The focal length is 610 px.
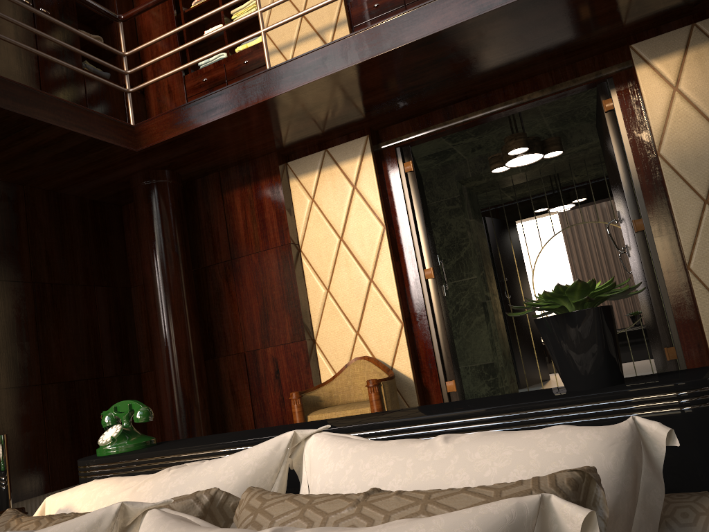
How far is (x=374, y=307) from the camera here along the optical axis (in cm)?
366

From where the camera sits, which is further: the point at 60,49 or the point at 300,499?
the point at 60,49

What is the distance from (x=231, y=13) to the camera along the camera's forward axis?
4505 mm

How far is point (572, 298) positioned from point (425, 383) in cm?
255

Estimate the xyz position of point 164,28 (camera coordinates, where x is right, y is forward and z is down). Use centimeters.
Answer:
(-143, 461, -179)

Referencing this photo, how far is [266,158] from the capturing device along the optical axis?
396 cm

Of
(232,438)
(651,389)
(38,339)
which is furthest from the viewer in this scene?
(38,339)

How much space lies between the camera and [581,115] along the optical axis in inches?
179

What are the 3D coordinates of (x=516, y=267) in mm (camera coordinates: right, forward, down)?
(1373, 5213, 15)

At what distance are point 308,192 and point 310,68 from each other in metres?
0.98

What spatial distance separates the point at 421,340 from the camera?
3659 mm

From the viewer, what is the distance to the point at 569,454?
81 centimetres

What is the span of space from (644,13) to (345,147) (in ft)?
5.78

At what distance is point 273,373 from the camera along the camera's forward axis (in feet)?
12.5

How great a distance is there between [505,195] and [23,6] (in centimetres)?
376

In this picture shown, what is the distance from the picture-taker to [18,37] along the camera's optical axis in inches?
147

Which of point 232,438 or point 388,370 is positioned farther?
point 388,370

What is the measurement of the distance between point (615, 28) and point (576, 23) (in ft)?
0.87

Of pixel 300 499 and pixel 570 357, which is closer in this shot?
pixel 300 499

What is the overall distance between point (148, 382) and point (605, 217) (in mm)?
3713

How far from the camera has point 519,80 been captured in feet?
11.5

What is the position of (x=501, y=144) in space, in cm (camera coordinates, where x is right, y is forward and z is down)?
(117, 490, -97)

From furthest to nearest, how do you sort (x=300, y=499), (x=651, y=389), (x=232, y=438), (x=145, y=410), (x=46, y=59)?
(x=46, y=59) > (x=145, y=410) > (x=232, y=438) > (x=651, y=389) > (x=300, y=499)
